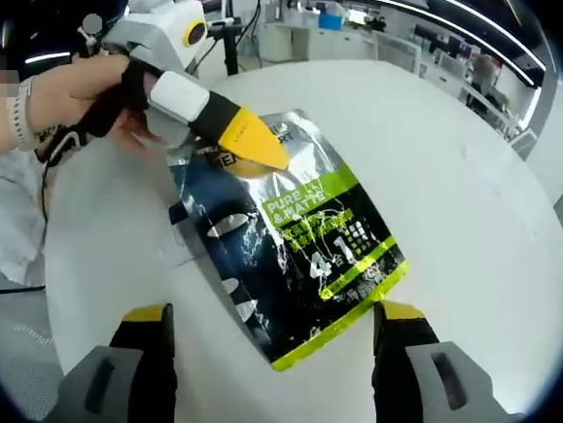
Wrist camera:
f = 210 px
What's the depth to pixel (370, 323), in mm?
111 mm or so.

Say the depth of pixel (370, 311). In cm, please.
Depth: 11.6 cm.

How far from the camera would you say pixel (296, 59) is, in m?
2.630 m from the camera.

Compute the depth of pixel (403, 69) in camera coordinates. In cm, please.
It's roughly 62.3 cm from the lens.

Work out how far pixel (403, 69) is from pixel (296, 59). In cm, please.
About 270.7 cm apart.

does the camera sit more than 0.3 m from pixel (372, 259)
no

